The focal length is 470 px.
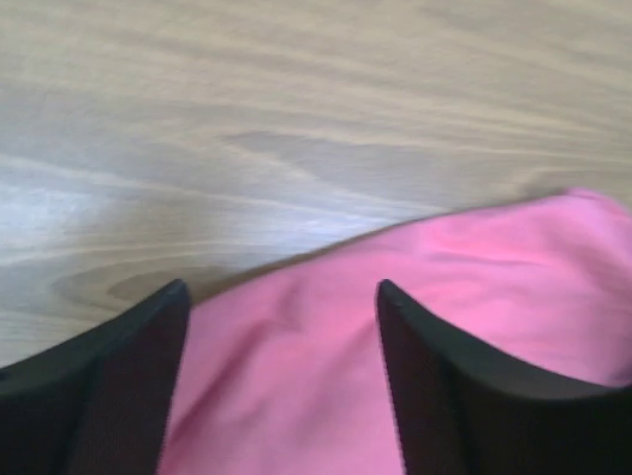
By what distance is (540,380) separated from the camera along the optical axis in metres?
0.073

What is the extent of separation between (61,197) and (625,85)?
0.370m

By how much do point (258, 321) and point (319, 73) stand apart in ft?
0.432

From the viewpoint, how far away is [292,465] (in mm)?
237

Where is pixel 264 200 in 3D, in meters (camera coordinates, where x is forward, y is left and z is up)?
(0.236, 0.026, 0.019)

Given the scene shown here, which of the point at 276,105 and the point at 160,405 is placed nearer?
the point at 160,405

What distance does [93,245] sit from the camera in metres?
0.205

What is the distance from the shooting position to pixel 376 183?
0.260 meters

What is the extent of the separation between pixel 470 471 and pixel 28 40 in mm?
226

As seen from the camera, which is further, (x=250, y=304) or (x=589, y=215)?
(x=589, y=215)

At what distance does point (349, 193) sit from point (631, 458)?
21.6 centimetres

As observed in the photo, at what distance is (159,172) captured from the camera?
0.708ft

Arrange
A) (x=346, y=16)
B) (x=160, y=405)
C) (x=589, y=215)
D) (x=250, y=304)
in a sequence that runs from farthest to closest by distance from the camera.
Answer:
1. (x=589, y=215)
2. (x=346, y=16)
3. (x=250, y=304)
4. (x=160, y=405)

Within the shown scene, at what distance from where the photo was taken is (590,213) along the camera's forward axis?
312 mm

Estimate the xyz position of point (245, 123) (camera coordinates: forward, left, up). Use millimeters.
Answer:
(232, 35, 57)

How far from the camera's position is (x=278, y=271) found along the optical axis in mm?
238

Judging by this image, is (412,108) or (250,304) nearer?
(250,304)

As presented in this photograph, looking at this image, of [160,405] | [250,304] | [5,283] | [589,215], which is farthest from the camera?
[589,215]

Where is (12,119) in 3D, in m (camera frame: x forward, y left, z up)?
(0.192, 0.129, 0.050)

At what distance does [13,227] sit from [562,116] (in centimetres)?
32.5

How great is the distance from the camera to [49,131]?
0.198 meters

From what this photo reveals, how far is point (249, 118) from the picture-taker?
0.232 meters

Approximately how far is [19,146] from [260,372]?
14.9 cm
